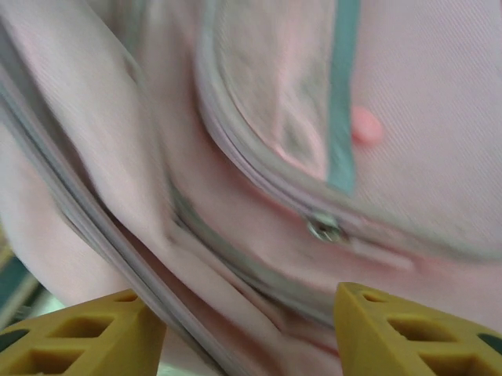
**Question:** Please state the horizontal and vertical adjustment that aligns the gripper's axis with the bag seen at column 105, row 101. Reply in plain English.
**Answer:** Move 3.7 cm to the left and 5.7 cm up.

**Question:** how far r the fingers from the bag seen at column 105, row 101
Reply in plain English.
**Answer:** Around 6.8 cm to the bag.

